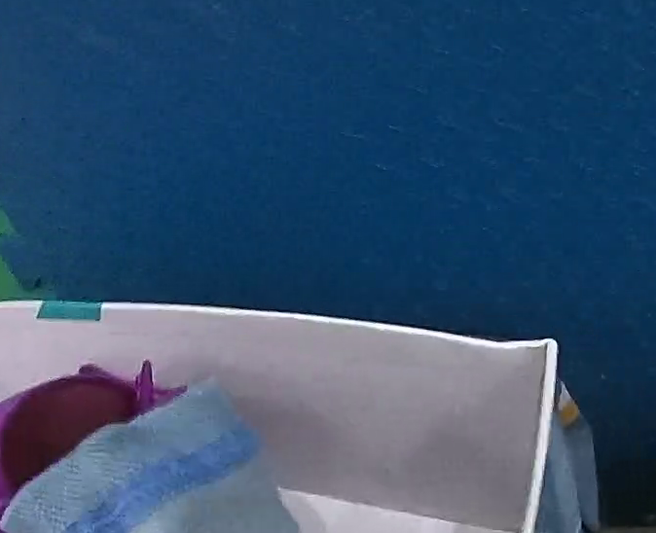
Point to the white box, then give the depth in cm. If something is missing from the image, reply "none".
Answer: (x=399, y=378), 19.4 cm
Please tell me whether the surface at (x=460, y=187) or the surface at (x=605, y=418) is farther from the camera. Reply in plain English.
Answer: The surface at (x=605, y=418) is the farther one.
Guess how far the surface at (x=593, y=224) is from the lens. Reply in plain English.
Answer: 28.3 cm or so.
